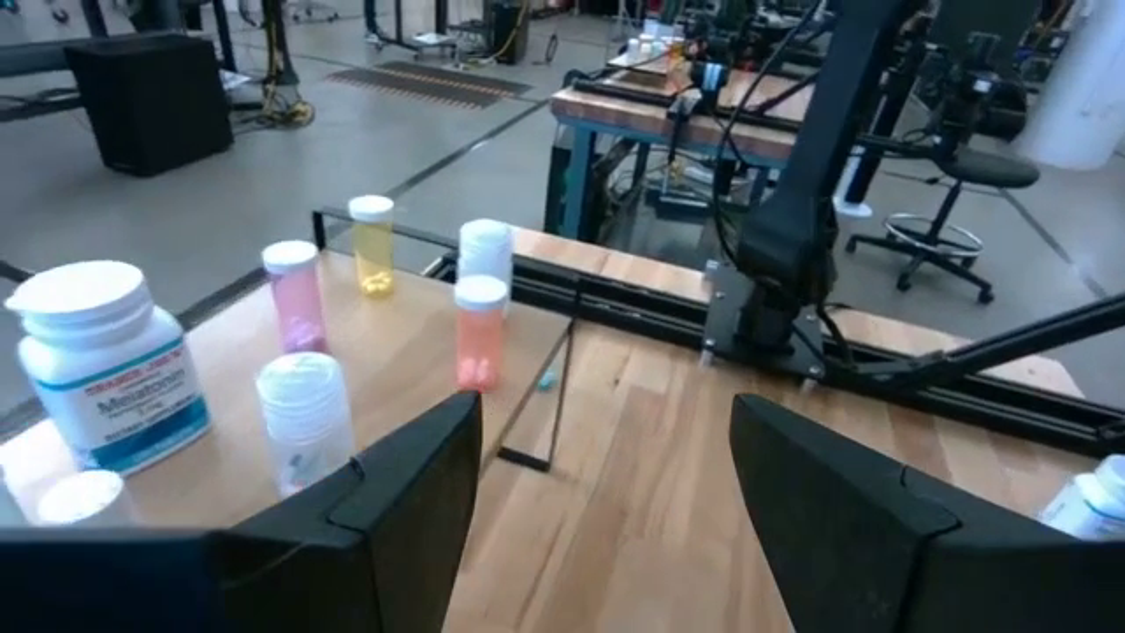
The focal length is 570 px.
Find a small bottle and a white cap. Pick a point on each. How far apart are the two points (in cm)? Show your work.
Small bottle: pixel (370, 208), depth ≈ 35.5 cm
White cap: pixel (479, 291), depth ≈ 28.5 cm
Offset across the image ≈ 9.7 cm
Depth offset = 35.5 - 28.5 = 7.0 cm
Straight-line distance = √(offset across the image² + depth offset²) = √(9.7² + 7.0²) = 12.0 cm
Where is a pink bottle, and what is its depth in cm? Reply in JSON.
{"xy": [287, 255], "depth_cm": 29.7}
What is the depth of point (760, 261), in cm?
56.1
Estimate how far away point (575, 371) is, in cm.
57.4
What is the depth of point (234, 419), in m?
0.28
